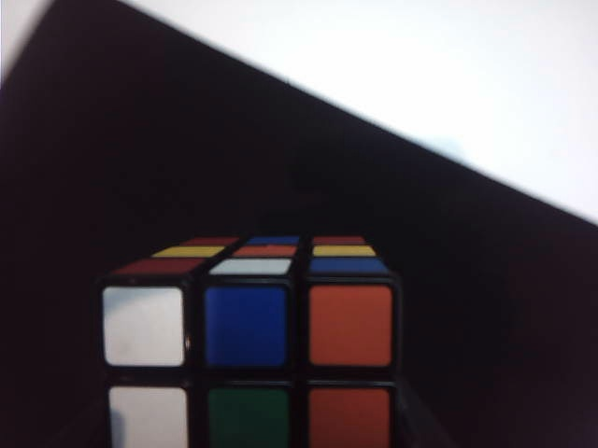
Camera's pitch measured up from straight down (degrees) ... 9
